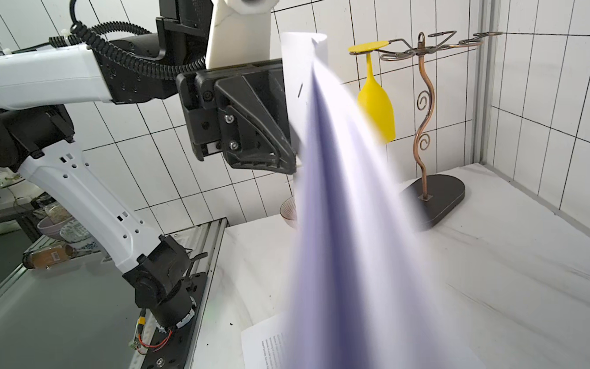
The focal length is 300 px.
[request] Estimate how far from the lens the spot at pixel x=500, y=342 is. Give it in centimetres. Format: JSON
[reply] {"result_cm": 37.9}
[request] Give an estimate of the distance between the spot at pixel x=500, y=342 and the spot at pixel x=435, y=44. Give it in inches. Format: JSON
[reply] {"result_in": 23.5}
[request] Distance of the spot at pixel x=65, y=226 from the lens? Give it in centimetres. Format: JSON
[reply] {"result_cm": 82.5}
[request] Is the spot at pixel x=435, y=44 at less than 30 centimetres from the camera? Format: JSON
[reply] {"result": false}
